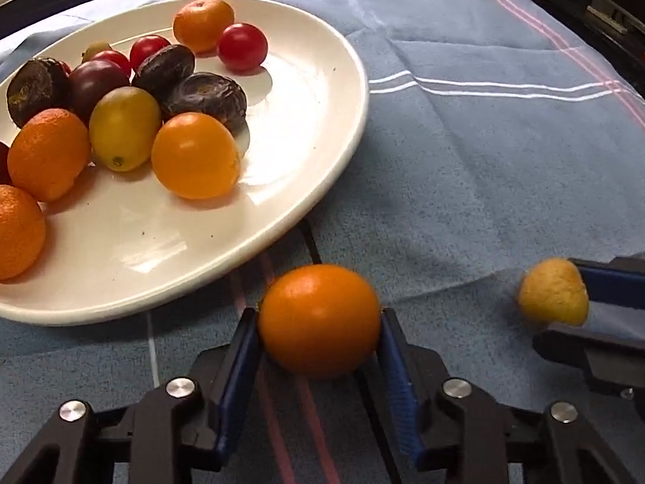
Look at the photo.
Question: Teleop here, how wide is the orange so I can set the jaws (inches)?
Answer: about 1.5 inches

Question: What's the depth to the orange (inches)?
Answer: about 3.9 inches

